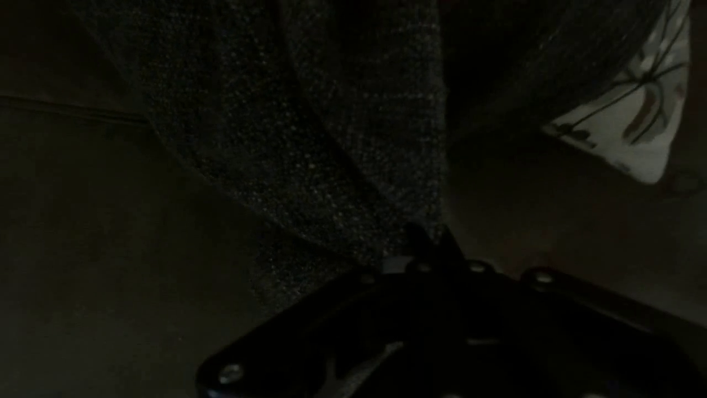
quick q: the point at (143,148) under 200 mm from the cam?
No.
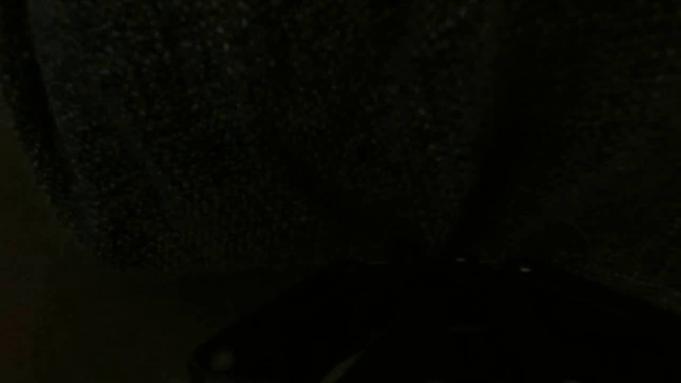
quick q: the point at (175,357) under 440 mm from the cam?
Yes.
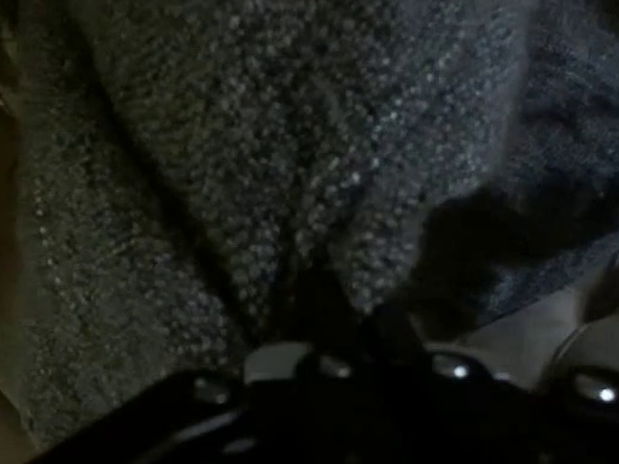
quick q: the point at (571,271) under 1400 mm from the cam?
Yes.
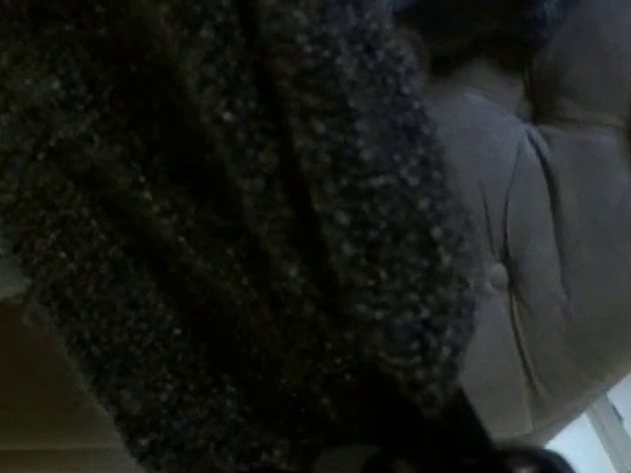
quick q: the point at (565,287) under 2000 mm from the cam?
Yes.
